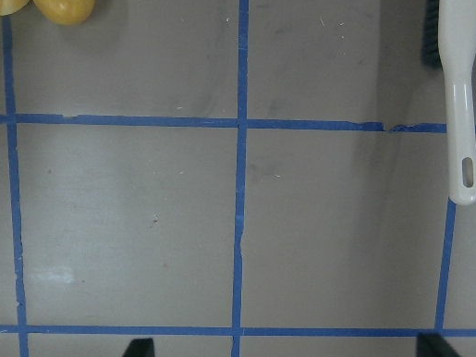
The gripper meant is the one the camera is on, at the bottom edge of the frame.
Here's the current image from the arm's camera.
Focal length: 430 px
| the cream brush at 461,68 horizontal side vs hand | right |
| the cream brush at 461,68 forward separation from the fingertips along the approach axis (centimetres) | 26.0 |
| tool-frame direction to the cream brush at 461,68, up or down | up |
